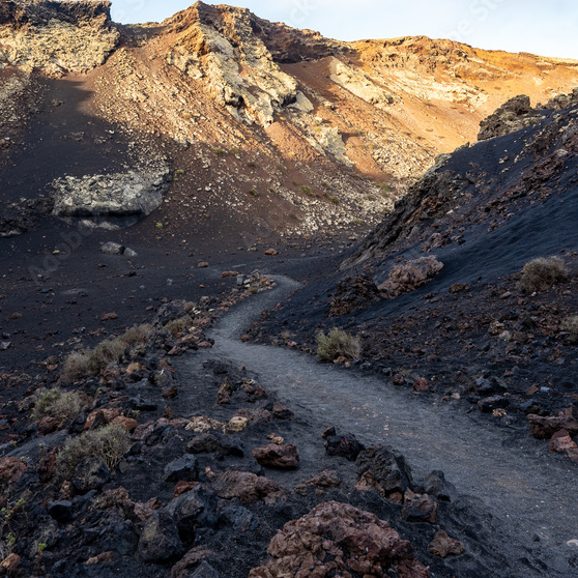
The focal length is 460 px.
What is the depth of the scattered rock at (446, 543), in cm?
363.1
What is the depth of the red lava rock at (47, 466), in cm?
537.1
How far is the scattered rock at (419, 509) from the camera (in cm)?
408.2
